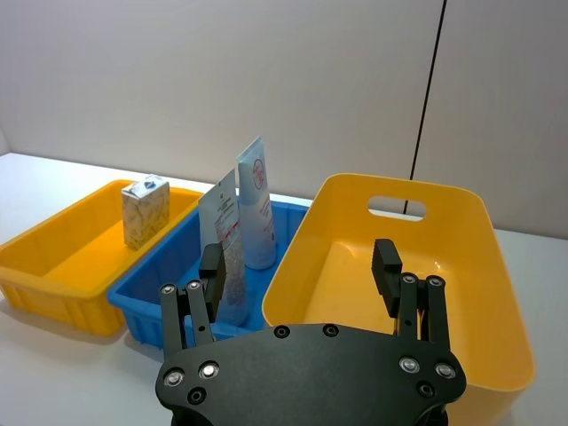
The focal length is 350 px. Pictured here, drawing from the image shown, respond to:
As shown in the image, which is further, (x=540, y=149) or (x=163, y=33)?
(x=163, y=33)

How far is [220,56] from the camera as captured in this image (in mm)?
601

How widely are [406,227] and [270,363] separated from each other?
0.43m

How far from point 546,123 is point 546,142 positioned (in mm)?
29

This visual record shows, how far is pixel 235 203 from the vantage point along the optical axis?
1.184 ft

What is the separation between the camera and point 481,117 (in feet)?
1.74

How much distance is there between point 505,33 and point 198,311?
1.803 feet

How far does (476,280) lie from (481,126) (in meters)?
0.27

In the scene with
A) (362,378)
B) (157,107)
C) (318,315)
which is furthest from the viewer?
(157,107)

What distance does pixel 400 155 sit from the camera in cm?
59.4

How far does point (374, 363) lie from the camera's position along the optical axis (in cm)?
11.0

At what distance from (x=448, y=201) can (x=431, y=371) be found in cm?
40.1

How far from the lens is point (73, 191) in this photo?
0.70 meters

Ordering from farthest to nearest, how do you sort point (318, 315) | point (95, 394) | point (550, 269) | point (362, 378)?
point (550, 269) → point (318, 315) → point (95, 394) → point (362, 378)

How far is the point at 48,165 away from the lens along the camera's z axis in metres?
0.80

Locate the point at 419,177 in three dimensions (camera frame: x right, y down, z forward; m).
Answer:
(0.232, -0.060, 0.604)

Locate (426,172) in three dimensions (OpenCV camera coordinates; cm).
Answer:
(24.2, -6.7, 59.6)

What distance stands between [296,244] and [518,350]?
0.671 feet

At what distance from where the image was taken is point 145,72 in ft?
2.15

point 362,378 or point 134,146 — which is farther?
point 134,146

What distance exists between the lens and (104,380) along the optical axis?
35.6 centimetres

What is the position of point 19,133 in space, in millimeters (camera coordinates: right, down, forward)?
(-642, -188, 833)

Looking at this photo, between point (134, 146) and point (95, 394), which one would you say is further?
point (134, 146)
